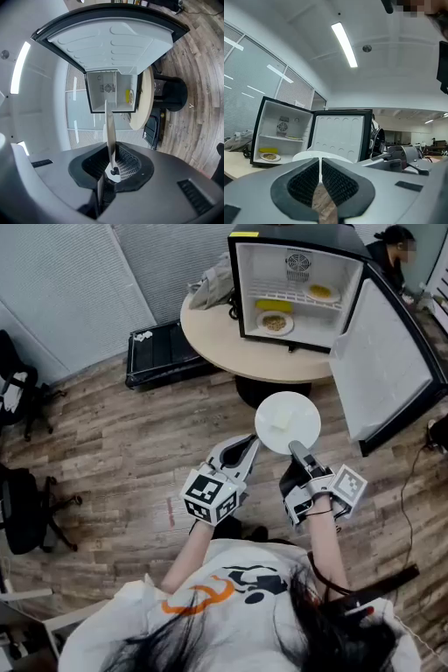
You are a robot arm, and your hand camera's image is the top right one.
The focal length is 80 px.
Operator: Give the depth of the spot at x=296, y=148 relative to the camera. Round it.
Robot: Roughly 65 cm from the viewpoint.
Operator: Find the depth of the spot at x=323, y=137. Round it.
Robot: I'd say 52 cm.
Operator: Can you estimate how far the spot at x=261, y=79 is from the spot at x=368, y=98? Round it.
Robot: Just about 289 cm.
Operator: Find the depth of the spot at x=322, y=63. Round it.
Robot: Its depth is about 280 cm.
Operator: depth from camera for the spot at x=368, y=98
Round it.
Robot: I'd estimate 275 cm.
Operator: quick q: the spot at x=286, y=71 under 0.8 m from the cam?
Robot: No.
